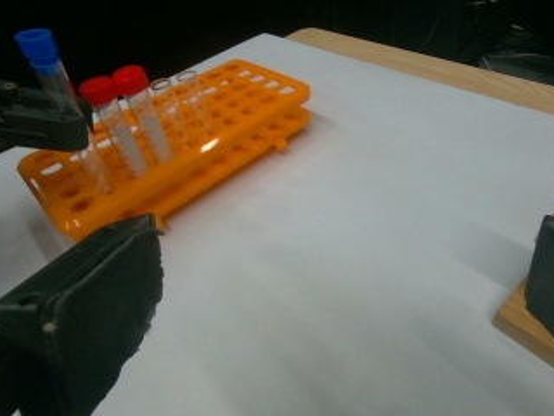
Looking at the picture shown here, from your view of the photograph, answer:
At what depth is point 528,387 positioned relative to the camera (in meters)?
0.188

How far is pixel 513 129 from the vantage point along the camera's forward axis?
340 mm

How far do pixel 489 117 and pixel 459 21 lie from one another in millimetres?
1331

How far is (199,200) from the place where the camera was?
0.337 metres

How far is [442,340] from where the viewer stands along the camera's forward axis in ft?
0.699

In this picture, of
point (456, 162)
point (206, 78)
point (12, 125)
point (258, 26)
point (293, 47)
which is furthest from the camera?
point (258, 26)

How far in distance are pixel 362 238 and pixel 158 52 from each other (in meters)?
1.029

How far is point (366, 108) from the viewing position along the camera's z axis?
40.3 centimetres

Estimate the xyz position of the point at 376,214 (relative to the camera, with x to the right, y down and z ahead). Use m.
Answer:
(0.079, 0.005, 0.292)

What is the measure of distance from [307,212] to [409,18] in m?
1.385

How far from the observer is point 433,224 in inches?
10.86

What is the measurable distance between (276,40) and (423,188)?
0.380 metres

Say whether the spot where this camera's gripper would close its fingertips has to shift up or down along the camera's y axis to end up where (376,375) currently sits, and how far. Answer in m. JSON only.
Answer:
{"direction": "down", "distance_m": 0.085}

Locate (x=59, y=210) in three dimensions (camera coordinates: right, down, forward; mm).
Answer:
(-153, 2, 277)

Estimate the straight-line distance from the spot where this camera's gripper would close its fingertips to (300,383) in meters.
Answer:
0.134

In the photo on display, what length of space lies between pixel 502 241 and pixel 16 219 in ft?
1.339

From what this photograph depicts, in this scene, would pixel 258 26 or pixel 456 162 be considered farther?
pixel 258 26

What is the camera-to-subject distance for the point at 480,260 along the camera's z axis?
24.6 centimetres

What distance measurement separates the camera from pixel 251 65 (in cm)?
40.9

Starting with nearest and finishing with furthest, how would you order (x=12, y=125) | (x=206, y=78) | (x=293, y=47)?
(x=12, y=125) < (x=206, y=78) < (x=293, y=47)

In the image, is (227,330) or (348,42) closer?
(227,330)

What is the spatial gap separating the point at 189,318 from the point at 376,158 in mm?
209

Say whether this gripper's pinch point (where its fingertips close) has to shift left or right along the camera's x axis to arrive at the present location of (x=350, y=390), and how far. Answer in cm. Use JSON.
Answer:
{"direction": "right", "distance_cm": 2.4}

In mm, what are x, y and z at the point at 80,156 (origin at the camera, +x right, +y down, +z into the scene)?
(-132, -35, 263)

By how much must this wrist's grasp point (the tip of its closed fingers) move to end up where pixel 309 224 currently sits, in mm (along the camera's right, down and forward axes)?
(9, 5, 185)

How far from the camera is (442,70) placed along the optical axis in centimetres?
47.7

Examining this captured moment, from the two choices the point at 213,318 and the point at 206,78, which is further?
the point at 206,78
